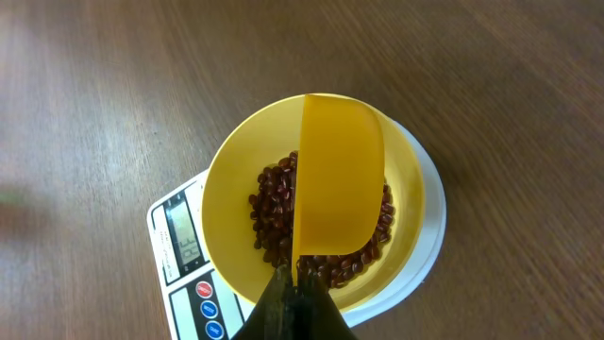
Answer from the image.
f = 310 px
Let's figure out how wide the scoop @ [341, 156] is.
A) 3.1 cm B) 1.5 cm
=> A) 3.1 cm
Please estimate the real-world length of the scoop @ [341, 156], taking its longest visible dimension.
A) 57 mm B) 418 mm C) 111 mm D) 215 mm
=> A) 57 mm
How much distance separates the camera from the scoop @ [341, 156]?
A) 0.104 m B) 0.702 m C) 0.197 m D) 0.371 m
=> A) 0.104 m
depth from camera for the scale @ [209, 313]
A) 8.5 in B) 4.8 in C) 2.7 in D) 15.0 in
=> A) 8.5 in
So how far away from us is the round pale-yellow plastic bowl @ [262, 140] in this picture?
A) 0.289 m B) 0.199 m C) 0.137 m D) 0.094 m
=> B) 0.199 m
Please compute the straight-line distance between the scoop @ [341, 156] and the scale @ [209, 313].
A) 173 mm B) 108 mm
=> A) 173 mm
